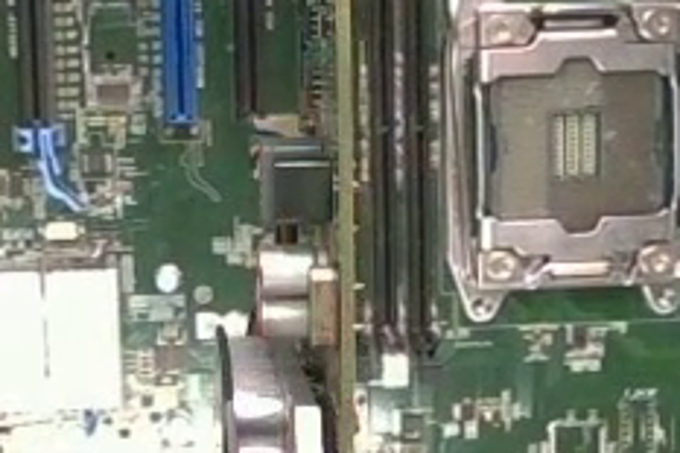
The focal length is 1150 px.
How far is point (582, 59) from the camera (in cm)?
33.4
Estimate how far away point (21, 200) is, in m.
0.33
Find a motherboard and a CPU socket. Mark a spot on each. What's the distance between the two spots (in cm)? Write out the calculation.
Motherboard: at (614, 208), depth ≈ 33.8 cm
CPU socket: at (573, 97), depth ≈ 33.5 cm
Gap across the image ≈ 3.5 cm
Depth gap = 33.8 - 33.5 = 0.3 cm
Total distance = sqrt(gap across the image^2 + depth gap^2) = sqrt(3.5^2 + 0.3^2) = 3.5 cm
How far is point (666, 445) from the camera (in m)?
0.35
